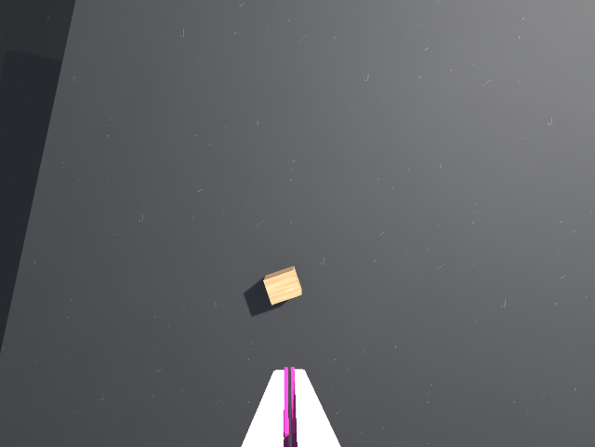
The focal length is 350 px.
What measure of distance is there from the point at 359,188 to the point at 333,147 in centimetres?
5.7

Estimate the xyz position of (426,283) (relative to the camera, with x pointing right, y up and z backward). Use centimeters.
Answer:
(15.2, -7.1, -41.4)

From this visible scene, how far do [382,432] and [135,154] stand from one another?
0.441m

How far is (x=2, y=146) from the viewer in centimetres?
110.3

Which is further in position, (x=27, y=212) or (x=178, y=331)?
(x=27, y=212)

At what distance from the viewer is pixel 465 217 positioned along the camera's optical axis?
0.411 m

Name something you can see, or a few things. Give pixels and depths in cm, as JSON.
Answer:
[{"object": "block", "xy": [283, 285], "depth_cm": 38.2}]

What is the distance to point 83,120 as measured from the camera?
0.409 metres

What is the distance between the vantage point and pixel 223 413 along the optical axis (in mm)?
419

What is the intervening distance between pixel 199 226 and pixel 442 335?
314mm

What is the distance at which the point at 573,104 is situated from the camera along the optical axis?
40.7 centimetres

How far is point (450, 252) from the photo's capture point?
1.353 feet

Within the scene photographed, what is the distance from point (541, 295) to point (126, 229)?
49.5cm

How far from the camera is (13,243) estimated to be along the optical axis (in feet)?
3.647

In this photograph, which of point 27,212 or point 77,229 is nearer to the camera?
point 77,229

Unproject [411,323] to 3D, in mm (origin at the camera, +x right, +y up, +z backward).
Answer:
(135, -118, -415)

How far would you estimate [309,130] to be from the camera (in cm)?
40.9
